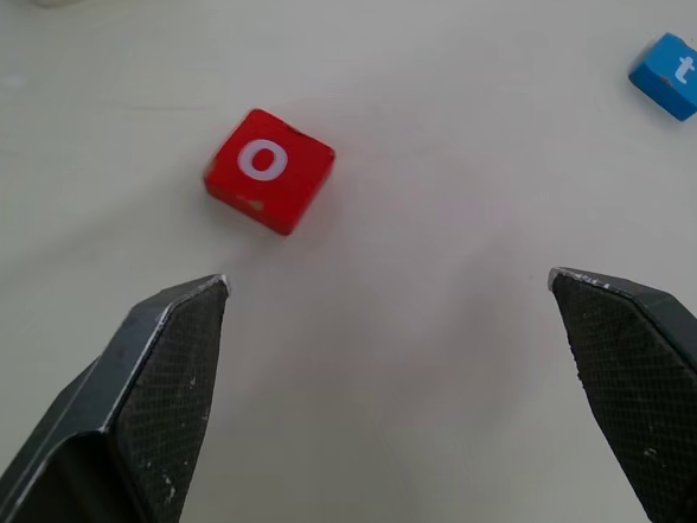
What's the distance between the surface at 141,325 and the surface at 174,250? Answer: They're about 7.1 cm apart.
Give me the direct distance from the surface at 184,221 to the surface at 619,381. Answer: Just about 11.9 cm.
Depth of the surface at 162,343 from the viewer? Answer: I'd estimate 6.8 cm.
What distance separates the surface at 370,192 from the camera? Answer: I'd estimate 15.5 cm.
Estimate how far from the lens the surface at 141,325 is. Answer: It's about 7.0 cm away.
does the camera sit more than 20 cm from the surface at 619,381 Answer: no
